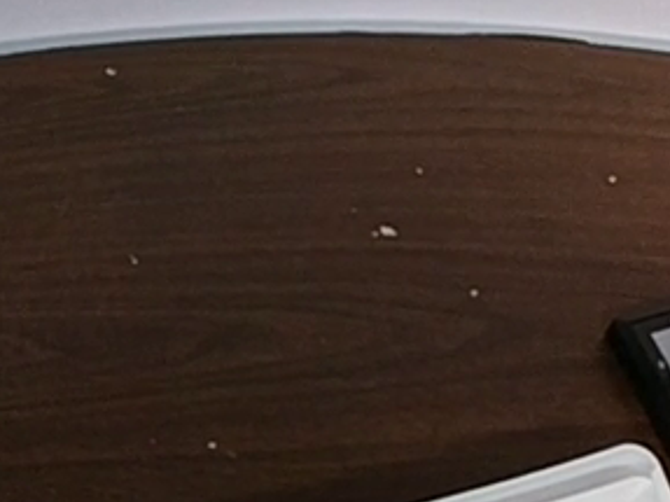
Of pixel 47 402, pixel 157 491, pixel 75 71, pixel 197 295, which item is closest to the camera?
pixel 157 491

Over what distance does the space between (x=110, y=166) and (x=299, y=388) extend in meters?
0.177

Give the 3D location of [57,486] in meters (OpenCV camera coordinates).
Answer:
(-0.119, 0.096, 0.308)

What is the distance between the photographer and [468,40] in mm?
509

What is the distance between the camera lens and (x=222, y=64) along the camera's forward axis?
0.485 meters

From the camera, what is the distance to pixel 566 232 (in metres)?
0.403

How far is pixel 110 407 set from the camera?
33.2 centimetres

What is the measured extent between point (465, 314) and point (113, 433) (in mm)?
171

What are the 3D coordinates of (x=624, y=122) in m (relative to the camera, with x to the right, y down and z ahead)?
(0.178, -0.084, 0.465)

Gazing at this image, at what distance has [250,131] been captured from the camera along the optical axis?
44.5 cm

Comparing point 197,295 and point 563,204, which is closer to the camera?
point 197,295

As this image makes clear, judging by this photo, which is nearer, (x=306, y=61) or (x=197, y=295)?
(x=197, y=295)

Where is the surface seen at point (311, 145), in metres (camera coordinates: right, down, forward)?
(-0.013, -0.059, 0.438)

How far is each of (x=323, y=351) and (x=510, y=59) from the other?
0.255 metres

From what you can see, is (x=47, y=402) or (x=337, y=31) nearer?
(x=47, y=402)

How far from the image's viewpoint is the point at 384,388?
1.119ft

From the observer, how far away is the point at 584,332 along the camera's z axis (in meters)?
0.363

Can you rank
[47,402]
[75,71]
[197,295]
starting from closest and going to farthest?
[47,402] < [197,295] < [75,71]

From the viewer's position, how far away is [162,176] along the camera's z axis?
423mm

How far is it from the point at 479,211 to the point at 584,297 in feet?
0.238

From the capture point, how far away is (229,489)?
309 millimetres

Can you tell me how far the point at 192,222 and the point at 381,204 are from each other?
98 millimetres

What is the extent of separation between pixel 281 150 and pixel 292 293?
99mm
